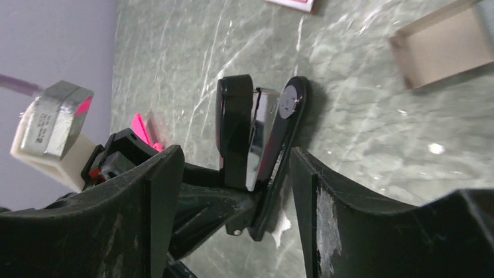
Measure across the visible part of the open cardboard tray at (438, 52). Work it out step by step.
True span: about 4.1 cm
Edge pixels: (453, 2), (481, 65)
Span in the image = sqrt((481 - 453)^2 + (65 - 2)^2) = 69 px
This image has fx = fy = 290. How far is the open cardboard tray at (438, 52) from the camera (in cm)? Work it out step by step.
Depth = focal length * true span / span in the image = 290 * 4.1 / 69 = 17.2 cm
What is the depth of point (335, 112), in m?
0.229
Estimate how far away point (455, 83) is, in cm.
17.1
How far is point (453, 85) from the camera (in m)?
0.171
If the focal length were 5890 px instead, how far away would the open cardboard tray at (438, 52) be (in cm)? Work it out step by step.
Depth = focal length * true span / span in the image = 5890 * 4.1 / 69 = 350.0 cm
